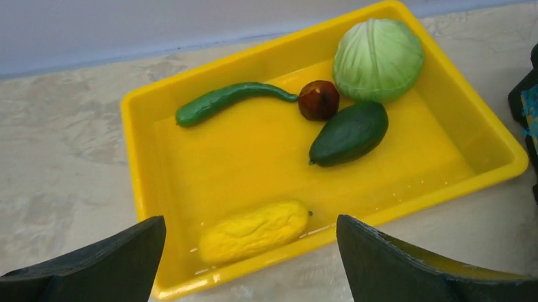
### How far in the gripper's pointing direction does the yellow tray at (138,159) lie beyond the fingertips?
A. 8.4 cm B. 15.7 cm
B

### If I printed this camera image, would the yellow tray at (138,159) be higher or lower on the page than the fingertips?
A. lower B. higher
B

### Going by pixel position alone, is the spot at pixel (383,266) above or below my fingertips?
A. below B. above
A

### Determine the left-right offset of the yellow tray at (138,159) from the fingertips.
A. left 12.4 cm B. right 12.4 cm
A

